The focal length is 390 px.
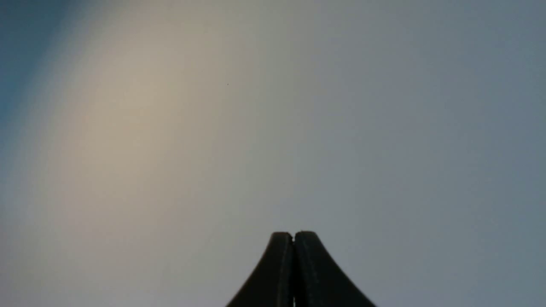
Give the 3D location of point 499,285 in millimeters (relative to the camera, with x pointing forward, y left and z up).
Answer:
(307, -173, -99)

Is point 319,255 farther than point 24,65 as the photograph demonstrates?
No

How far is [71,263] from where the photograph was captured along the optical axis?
396mm

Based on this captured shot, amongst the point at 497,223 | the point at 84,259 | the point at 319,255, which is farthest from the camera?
the point at 84,259

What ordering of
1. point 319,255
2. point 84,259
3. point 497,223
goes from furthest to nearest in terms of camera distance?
point 84,259
point 497,223
point 319,255

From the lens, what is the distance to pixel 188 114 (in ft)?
1.268

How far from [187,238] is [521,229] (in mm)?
287

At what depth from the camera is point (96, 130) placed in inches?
16.09

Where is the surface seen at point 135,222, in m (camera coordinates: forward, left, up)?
(0.385, 0.144, -0.061)

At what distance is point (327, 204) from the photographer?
0.344m

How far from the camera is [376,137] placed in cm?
34.2

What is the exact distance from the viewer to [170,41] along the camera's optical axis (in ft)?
1.317

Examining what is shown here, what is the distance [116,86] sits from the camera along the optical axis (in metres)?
0.409

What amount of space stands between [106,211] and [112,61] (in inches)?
6.23

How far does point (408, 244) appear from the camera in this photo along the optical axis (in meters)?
0.325

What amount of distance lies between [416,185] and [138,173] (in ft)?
0.876

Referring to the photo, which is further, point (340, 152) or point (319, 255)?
point (340, 152)

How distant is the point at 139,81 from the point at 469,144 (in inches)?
12.70

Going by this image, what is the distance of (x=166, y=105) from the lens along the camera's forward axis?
0.393m

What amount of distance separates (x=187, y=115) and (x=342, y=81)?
15.6cm

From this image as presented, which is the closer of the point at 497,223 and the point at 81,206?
the point at 497,223

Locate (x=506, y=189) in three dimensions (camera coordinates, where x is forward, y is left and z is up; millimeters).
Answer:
(315, -183, -24)

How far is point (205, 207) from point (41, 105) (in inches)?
8.74
